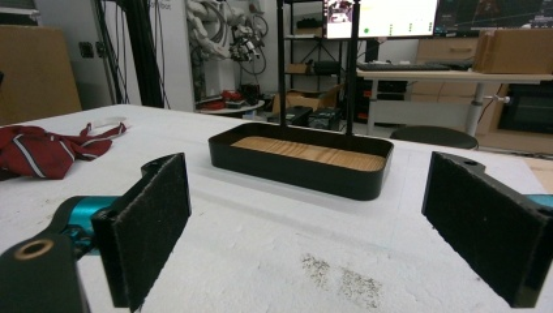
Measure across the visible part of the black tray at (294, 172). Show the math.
True size ≈ 18.8 cm
Opposite edges: (209, 146), (385, 171)
Size in the image = √((385 − 209)² + (171 − 146)²) = 178 px
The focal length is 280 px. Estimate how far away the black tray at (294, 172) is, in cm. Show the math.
Distance = focal length × true size ÷ size in the image = 280 × 18.8 ÷ 178 = 29.6 cm
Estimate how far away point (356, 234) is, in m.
0.213
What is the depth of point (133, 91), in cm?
160.6
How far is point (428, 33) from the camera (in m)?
1.531
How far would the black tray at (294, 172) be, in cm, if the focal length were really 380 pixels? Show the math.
Distance = focal length × true size ÷ size in the image = 380 × 18.8 ÷ 178 = 40.1 cm
